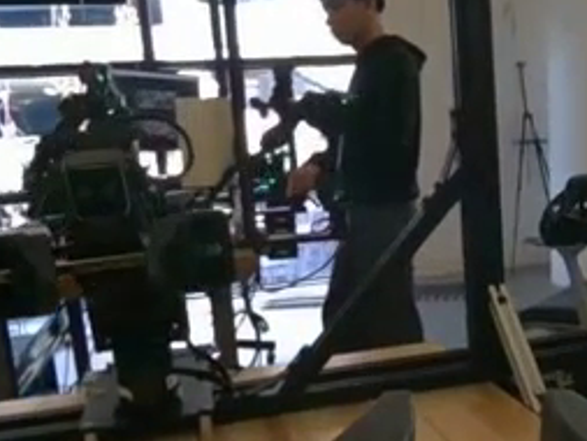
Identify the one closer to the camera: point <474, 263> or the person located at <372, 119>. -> point <474, 263>
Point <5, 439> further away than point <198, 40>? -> no
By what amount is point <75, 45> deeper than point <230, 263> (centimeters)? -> 341 cm more distance.
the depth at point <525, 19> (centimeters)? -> Depth: 433 cm.
